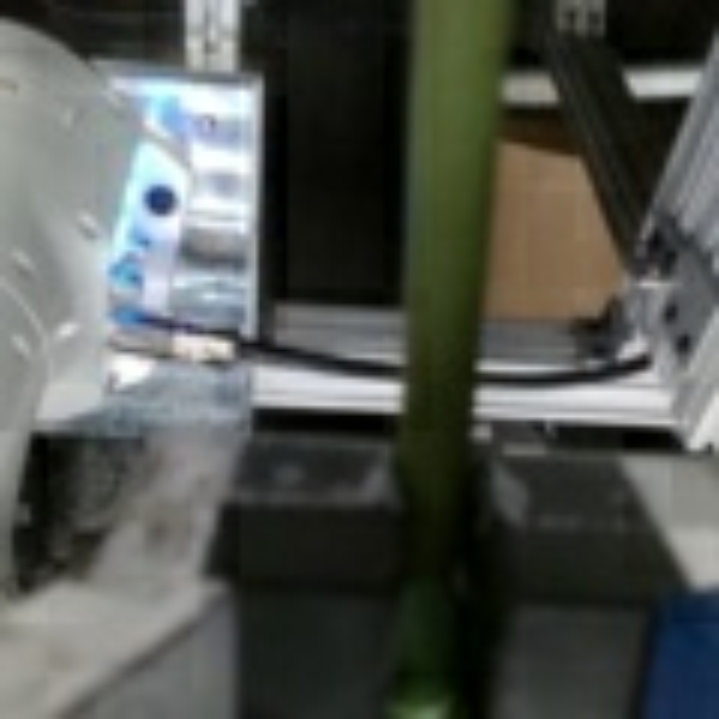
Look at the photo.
Pixel 296,230 lies at roughly 173 centimeters from the camera.
The distance between the lens and pixel 230,38 is 44 centimeters.
Between pixel 572,164 and pixel 56,206, the one that lies farther from the camera is pixel 572,164.
Looking at pixel 326,260 and pixel 176,320, what sits nearer the lens is pixel 176,320.
The camera sees pixel 104,152 at a depth of 40 centimeters.
